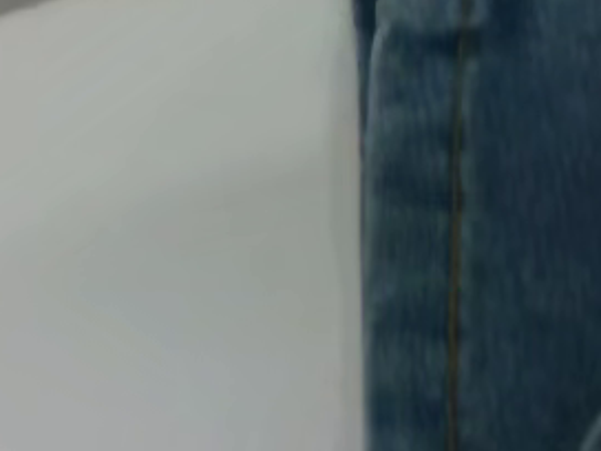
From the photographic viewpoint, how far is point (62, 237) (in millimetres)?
253

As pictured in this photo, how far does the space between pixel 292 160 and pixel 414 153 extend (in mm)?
23

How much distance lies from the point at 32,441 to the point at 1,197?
0.157ft

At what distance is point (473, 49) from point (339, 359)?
0.063m

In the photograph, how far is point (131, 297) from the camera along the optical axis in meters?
0.247

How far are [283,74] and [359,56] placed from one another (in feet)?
0.048

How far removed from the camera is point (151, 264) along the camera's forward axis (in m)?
0.249

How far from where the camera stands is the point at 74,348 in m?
0.245

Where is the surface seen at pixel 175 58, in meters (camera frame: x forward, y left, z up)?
(0.264, 0.024, 0.032)

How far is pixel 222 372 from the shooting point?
24.0cm

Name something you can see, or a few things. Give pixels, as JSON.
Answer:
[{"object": "stitched leg hem", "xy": [443, 279]}]

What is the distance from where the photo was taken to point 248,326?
242 mm

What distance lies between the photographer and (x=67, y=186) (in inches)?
10.10

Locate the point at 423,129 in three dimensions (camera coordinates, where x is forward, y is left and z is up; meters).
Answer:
(0.247, -0.022, 0.018)

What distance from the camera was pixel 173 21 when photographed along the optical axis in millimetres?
267
